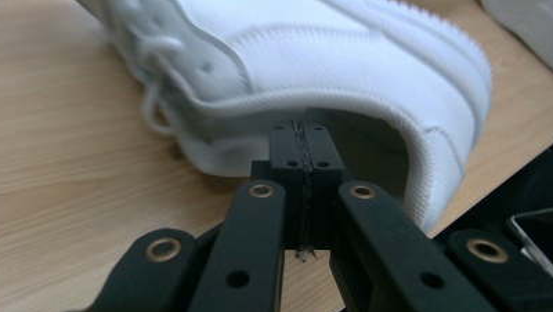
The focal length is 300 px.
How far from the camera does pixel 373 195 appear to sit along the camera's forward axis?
3.03 inches

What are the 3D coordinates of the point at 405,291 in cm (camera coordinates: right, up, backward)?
(2.1, -2.3, -5.0)

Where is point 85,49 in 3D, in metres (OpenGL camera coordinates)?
(-0.120, 0.067, -0.186)

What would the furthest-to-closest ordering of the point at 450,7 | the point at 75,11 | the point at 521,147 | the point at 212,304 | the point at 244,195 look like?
the point at 450,7, the point at 521,147, the point at 75,11, the point at 244,195, the point at 212,304

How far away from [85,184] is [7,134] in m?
0.04

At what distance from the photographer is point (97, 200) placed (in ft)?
0.43

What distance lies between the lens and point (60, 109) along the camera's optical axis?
154 mm

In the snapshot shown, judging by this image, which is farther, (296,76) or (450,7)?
(450,7)

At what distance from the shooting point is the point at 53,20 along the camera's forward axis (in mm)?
193

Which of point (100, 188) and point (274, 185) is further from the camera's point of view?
point (100, 188)

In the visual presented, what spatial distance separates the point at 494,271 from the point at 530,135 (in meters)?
0.30

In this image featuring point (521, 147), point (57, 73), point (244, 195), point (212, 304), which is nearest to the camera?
point (212, 304)

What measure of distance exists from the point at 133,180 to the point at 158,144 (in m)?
0.03

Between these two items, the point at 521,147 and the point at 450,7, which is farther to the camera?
the point at 450,7

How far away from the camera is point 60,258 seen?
11.4 cm

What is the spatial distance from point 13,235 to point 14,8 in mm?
159

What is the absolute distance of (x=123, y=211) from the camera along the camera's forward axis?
132 mm

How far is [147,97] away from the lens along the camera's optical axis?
16.4cm

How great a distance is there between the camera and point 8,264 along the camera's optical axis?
0.11 metres

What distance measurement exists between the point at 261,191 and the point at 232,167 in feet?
0.23

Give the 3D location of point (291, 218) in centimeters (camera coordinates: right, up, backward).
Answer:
(0.4, -1.8, -8.8)

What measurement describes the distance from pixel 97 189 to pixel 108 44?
11.0 cm

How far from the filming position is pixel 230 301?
4.8cm
